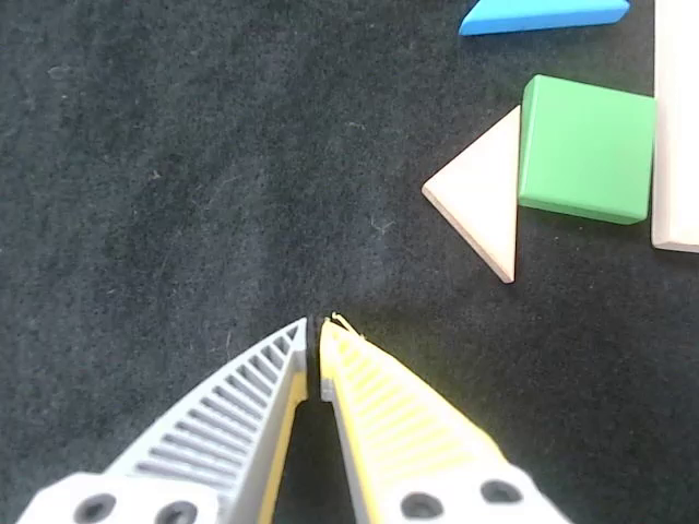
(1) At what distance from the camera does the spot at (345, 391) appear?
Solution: It's about 10.1cm away.
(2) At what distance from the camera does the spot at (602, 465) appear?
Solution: It's about 13.4cm away.
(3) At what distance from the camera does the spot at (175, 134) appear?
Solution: It's about 14.1cm away.
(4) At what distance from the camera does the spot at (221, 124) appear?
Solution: It's about 14.1cm away.
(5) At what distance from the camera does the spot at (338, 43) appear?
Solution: It's about 14.3cm away.
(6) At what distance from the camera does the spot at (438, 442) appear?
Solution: It's about 8.4cm away.
